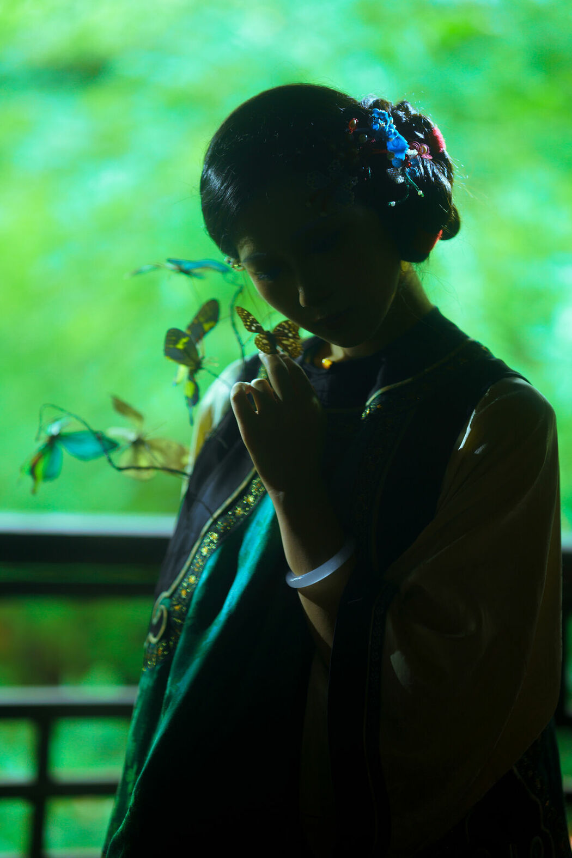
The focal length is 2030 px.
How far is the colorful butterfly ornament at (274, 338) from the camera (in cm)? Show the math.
Edges: (236, 313), (299, 330)
True size ≈ 6.1 cm
Apparent size = √((299 − 236)² + (330 − 313)²) = 65 px
Distance from the camera = focal length × true size ÷ apparent size = 2030 × 6.1 ÷ 65 = 190.5 cm
